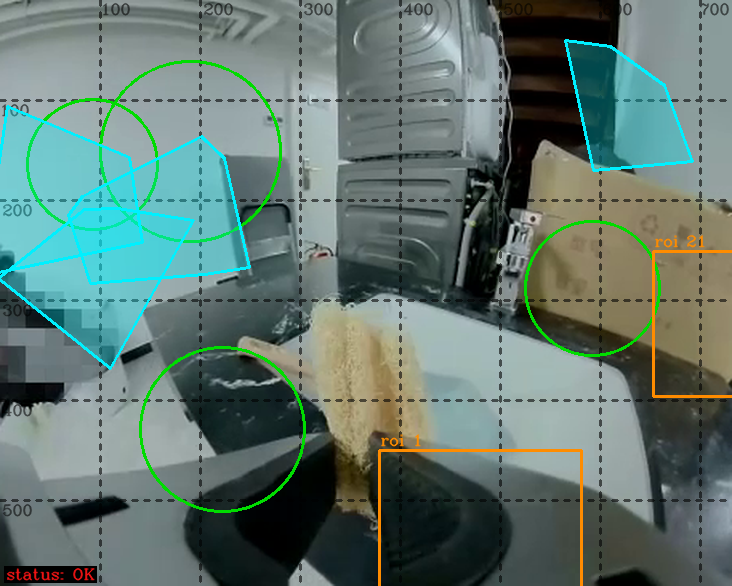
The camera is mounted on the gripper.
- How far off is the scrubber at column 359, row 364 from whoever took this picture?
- 10.6 centimeters
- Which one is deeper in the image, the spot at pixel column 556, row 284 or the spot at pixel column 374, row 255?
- The spot at pixel column 374, row 255
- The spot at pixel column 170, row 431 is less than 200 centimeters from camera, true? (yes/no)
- Yes
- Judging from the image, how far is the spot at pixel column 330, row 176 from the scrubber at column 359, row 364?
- 296.4 centimeters
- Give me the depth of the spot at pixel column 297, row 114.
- 214.5 centimeters
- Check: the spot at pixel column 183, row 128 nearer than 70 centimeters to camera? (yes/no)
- No
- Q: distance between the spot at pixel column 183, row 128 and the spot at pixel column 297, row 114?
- 115.0 centimeters
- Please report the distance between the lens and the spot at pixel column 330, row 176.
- 269.1 centimeters
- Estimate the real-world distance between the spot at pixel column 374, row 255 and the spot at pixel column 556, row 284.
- 64.5 centimeters
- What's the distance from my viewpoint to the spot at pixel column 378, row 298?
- 47.4 centimeters
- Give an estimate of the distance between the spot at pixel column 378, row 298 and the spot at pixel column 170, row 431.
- 137.4 centimeters
